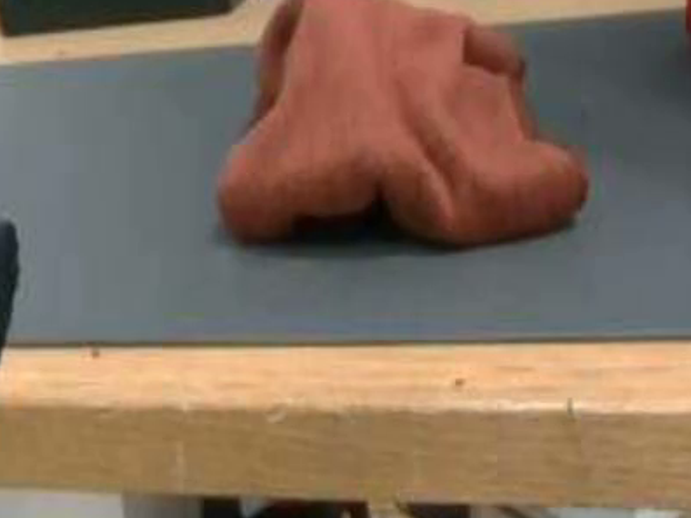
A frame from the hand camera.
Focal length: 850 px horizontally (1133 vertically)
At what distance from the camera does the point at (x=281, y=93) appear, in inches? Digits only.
12.7
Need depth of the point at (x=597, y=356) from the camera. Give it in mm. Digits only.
238
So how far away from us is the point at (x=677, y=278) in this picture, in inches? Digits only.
10.6
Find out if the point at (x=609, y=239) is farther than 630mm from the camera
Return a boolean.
false
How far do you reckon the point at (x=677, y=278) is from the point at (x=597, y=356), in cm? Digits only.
4.9
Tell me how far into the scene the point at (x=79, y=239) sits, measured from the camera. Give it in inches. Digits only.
13.2
